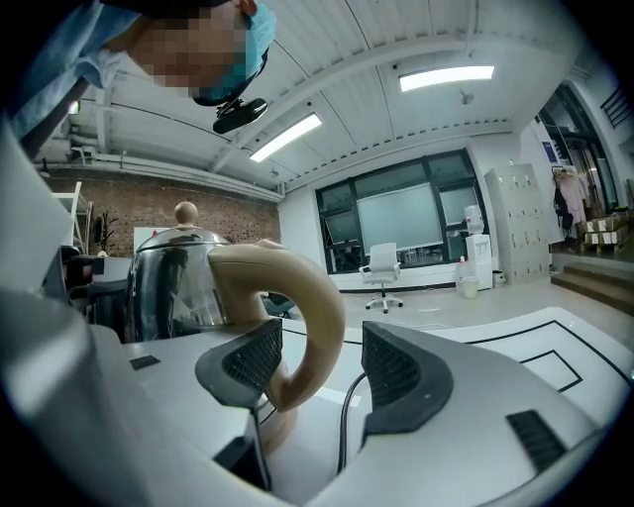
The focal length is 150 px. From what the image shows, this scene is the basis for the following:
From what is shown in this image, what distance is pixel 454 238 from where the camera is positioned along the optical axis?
13.930ft

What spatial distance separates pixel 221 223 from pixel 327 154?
4.76 meters

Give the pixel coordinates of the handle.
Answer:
(308,308)

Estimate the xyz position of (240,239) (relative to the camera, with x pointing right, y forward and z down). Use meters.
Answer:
(-2.946, 5.597, -0.139)

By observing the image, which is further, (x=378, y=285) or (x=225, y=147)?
(x=378, y=285)

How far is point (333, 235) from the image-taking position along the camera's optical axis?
6830mm

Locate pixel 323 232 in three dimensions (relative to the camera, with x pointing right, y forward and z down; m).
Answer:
(0.415, 6.900, -0.488)

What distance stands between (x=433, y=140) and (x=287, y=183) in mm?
6464

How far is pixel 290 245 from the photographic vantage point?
23.987ft

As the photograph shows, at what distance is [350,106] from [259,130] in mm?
2469

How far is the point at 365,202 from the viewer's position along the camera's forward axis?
6002mm

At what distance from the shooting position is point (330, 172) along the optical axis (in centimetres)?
591.5

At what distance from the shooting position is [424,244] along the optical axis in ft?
15.86

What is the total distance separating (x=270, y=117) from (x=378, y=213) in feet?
16.26

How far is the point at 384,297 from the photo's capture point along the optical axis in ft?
12.84

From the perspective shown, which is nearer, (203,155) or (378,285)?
(203,155)

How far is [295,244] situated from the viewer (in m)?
7.16

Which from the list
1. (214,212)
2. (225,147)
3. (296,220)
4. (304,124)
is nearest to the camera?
(304,124)
